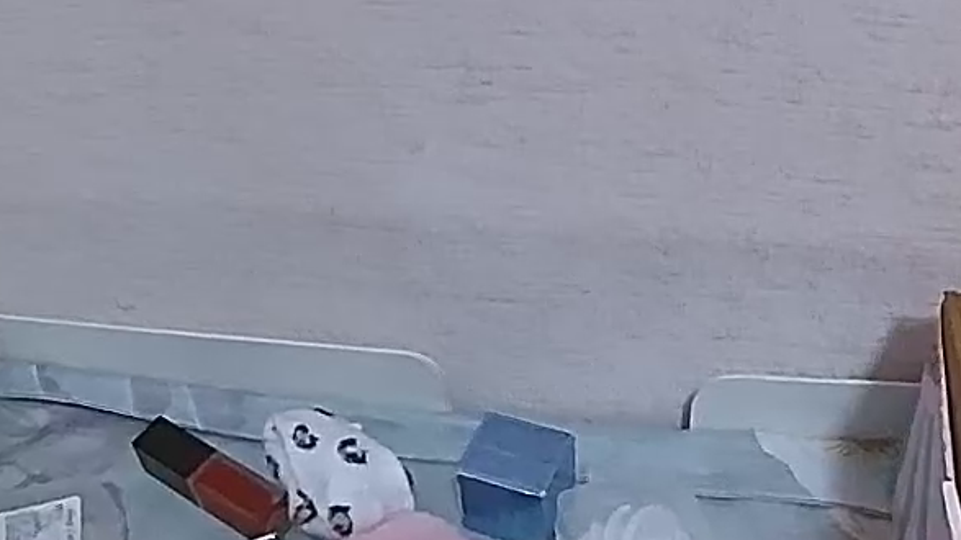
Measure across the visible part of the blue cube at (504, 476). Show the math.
Actual size: about 4.0 cm
Edge pixels: (460, 462), (558, 495)
Apparent size = sqrt((558 - 460)^2 + (495 - 462)^2) = 103 px
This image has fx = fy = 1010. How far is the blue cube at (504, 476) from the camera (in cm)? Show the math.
Depth = focal length * actual size / apparent size = 1010 * 4.0 / 103 = 39.2 cm
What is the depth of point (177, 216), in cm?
38.0
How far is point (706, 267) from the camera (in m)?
0.38
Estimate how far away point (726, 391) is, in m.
0.42
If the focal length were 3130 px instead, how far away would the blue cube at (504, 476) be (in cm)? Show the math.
Depth = focal length * actual size / apparent size = 3130 * 4.0 / 103 = 121.6 cm
